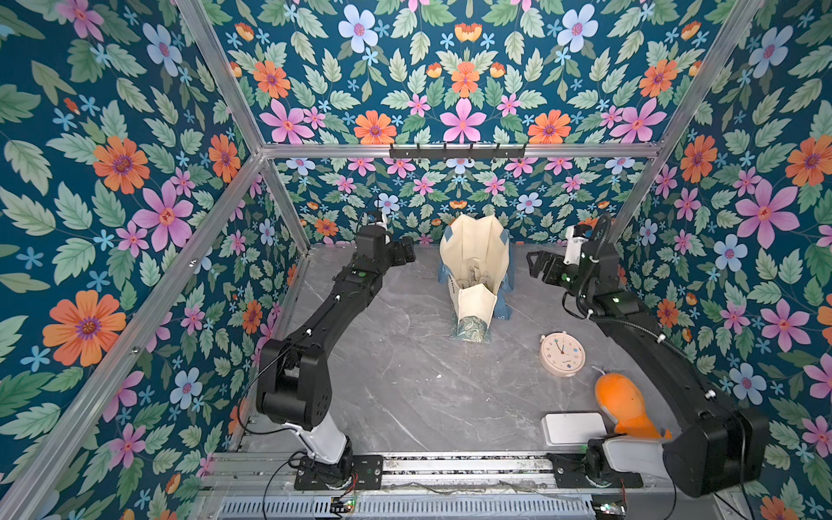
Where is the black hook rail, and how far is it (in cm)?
(434, 153), 93.9 cm
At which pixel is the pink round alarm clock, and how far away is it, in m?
(562, 353), 0.925 m
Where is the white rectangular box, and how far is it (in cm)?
(560, 429), 78.5 cm
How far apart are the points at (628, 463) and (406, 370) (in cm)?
56.8
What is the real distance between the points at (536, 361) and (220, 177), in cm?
100.0
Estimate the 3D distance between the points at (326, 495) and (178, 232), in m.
0.677
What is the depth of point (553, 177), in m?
1.042
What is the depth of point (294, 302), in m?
1.097
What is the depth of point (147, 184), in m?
0.612
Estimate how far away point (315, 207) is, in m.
1.136
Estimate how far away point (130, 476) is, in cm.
58.5
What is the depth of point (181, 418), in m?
0.701
